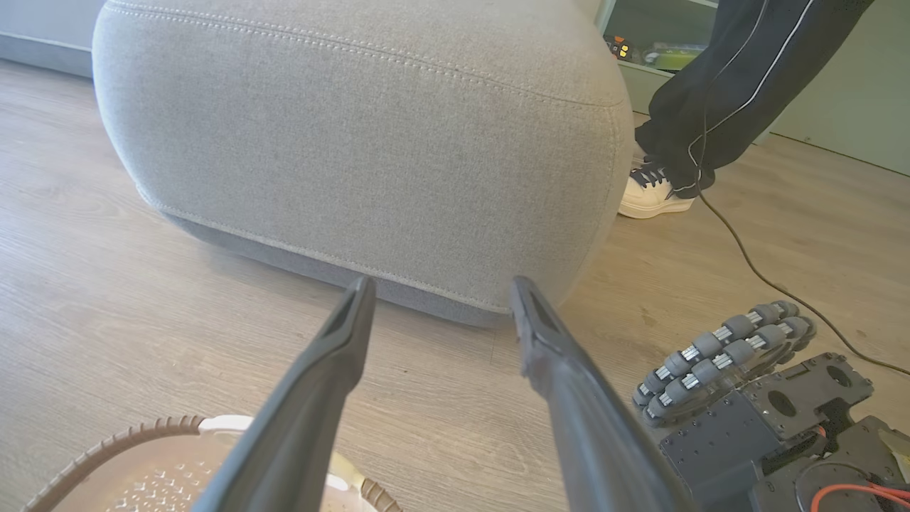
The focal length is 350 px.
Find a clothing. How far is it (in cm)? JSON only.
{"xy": [804, 29], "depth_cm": 55.4}
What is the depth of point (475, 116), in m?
0.279
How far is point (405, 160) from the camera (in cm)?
30.4
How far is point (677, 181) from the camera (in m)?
0.828
